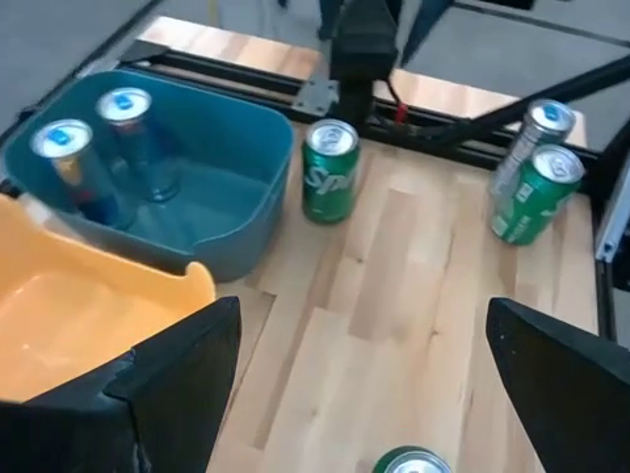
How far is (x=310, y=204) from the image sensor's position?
0.52m

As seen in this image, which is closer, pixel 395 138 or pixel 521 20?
pixel 395 138

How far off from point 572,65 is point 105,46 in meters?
2.46

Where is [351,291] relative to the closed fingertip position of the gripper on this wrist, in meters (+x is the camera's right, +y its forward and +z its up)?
(0.029, 0.382, -0.043)

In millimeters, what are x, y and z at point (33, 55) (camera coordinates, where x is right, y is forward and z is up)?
(-1354, 2074, 868)

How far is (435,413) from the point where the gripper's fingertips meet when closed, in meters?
0.36

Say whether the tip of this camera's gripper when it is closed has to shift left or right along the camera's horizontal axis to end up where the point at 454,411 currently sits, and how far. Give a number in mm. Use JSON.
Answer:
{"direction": "right", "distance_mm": 127}

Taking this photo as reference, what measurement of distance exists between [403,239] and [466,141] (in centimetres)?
18.2

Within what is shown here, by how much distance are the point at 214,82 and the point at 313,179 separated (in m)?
0.32

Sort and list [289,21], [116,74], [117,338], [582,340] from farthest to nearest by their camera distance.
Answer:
[289,21], [116,74], [117,338], [582,340]

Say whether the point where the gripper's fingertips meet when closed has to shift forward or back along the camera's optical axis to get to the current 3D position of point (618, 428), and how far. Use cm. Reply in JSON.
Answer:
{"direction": "back", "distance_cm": 4.5}

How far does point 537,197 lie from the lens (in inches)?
18.01

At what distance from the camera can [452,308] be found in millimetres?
483

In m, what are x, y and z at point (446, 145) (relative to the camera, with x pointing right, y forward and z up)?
(0.189, 0.604, 0.131)

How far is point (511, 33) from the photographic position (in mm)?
2428

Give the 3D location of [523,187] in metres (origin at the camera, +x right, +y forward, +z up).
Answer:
(0.232, 0.465, 0.055)

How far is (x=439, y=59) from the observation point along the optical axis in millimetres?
2253

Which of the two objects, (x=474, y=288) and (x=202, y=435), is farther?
(x=474, y=288)

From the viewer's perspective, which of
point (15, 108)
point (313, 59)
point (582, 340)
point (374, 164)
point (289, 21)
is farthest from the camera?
point (289, 21)

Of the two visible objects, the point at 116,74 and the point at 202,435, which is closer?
the point at 202,435

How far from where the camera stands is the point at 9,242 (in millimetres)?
440

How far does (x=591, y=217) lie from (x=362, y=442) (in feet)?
1.42

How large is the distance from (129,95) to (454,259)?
1.375 feet

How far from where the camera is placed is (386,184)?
0.58 meters

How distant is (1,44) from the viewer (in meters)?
2.11

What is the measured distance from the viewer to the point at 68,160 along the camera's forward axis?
0.42 meters

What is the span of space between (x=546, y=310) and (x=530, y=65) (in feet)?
7.32
